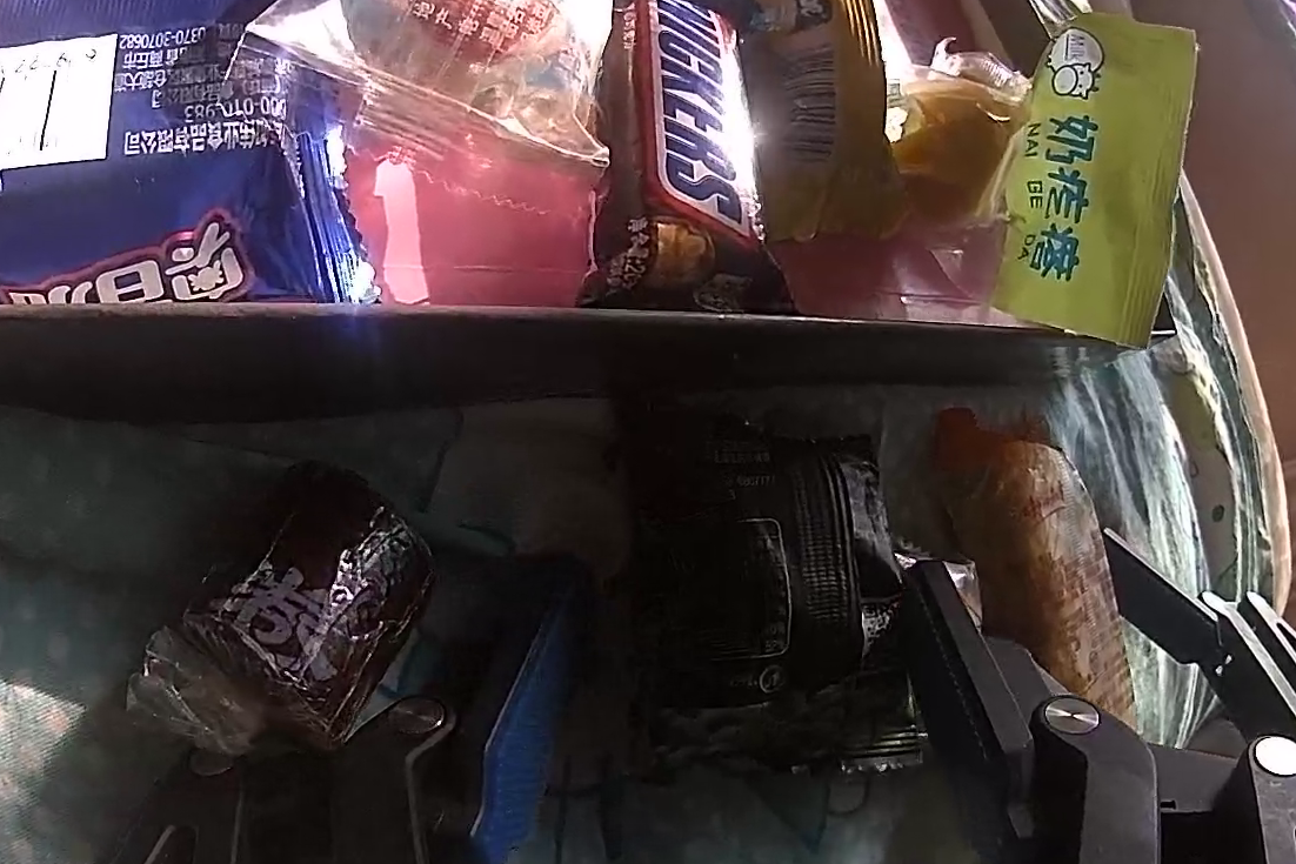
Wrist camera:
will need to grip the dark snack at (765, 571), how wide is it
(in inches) Something like 1.7 inches.
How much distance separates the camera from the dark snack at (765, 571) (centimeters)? I'd estimate 10.2 centimeters.
